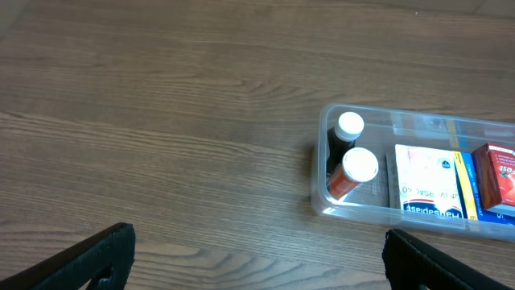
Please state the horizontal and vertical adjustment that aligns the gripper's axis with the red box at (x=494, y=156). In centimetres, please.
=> 31.2 centimetres to the right; 9.1 centimetres down
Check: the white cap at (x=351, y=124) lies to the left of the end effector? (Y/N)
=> N
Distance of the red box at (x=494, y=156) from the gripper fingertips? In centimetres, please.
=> 39.9 centimetres
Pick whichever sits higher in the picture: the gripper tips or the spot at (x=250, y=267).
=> the gripper tips
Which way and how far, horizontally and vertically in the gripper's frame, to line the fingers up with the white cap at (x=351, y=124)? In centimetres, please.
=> 10.5 centimetres to the right; 3.7 centimetres down
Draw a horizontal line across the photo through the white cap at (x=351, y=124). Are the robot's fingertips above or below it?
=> below
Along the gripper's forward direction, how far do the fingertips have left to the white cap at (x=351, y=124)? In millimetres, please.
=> 208 millimetres
